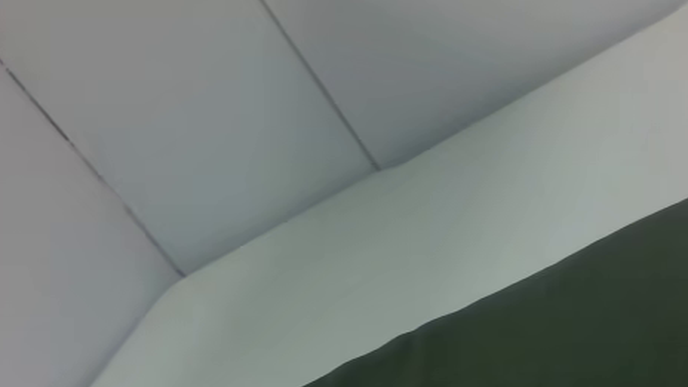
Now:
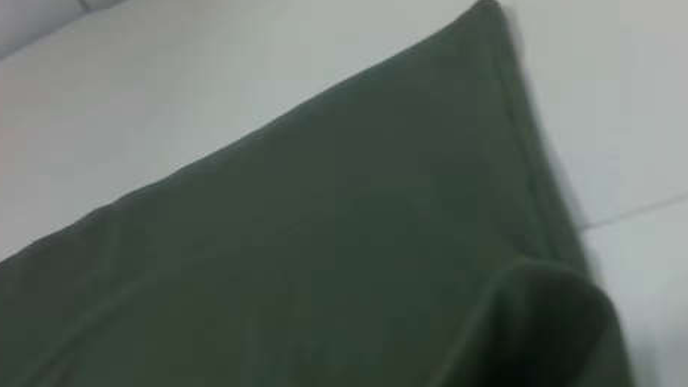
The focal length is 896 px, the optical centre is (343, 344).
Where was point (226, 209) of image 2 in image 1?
[522, 338]
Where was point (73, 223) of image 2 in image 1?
[379, 348]
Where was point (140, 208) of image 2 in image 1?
[440, 336]
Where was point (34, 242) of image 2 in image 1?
[345, 364]
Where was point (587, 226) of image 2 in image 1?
out of view
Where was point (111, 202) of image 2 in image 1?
[414, 330]
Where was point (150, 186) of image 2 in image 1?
[449, 316]
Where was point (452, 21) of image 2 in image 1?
out of view
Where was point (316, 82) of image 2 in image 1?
[609, 221]
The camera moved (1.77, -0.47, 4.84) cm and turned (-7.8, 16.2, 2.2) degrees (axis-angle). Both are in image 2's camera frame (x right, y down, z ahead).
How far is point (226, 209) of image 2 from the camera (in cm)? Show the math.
Match in image 1: (522, 338)
Lens distortion: small
Corrected for the turn = (522, 338) rotated by (7.8, -16.2, -2.2) degrees = (264, 213)
Disparity in x = 264 - 226 = 38 px
Pixels from centre = 264 - 343 = -79 px
Depth = (focal length · move right - pixels from centre · move ahead) / disparity = (896 · 1.77 - (-79) · 4.84) / 38 = (1585.92 - (-382.36)) / 38 = 1968.28 / 38 = 51.8 cm
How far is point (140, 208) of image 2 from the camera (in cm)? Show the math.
Match in image 1: (440, 336)
Lens distortion: small
Corrected for the turn = (440, 336) rotated by (7.8, -16.2, -2.2) degrees = (181, 213)
Disparity in x = 181 - 140 = 41 px
Pixels from centre = 181 - 343 = -162 px
Depth = (focal length · move right - pixels from centre · move ahead) / disparity = (896 · 1.77 - (-162) · 4.84) / 41 = (1585.92 - (-784.08)) / 41 = 2370 / 41 = 57.8 cm
